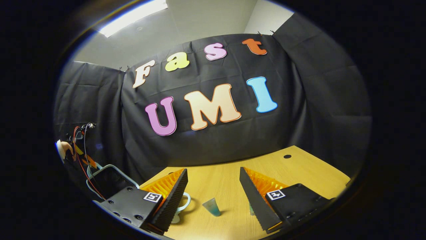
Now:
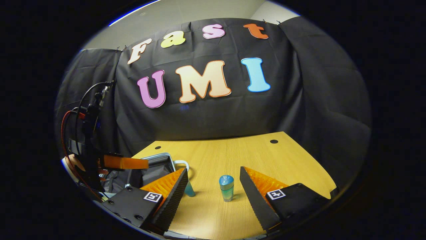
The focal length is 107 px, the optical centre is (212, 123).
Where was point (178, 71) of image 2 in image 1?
[187, 97]
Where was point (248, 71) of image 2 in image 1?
[254, 92]
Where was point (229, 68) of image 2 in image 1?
[236, 90]
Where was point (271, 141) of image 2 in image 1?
[284, 156]
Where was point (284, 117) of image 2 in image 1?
[293, 131]
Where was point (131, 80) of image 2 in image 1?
[138, 105]
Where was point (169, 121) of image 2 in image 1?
[181, 147]
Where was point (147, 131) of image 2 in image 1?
[158, 158]
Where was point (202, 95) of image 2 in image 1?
[213, 121]
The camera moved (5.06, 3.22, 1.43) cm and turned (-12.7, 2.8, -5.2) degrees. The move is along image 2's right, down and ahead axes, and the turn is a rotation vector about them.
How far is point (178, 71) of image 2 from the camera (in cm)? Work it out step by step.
In image 1: (187, 97)
Lens distortion: too large to triangulate
Depth by eye ≈ 66.2 cm
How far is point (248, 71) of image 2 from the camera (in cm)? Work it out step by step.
In image 1: (254, 92)
Lens distortion: too large to triangulate
Depth by eye ≈ 61.8 cm
